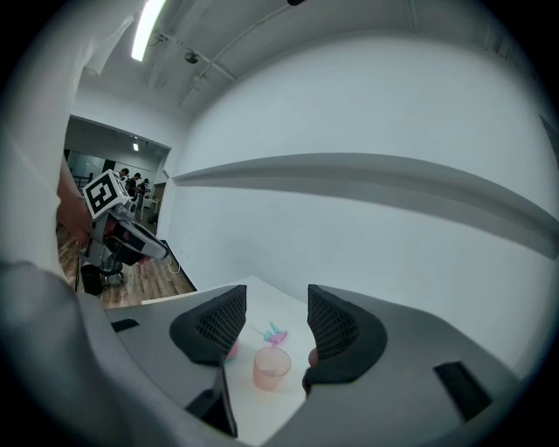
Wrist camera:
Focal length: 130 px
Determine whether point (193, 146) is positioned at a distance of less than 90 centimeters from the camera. nope
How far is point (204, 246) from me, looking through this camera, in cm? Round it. 133 centimeters
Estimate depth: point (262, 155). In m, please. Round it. 0.75 meters
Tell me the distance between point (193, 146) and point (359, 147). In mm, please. 2269 millimeters
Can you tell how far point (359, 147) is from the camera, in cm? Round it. 44 centimeters
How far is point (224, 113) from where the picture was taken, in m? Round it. 1.27 meters
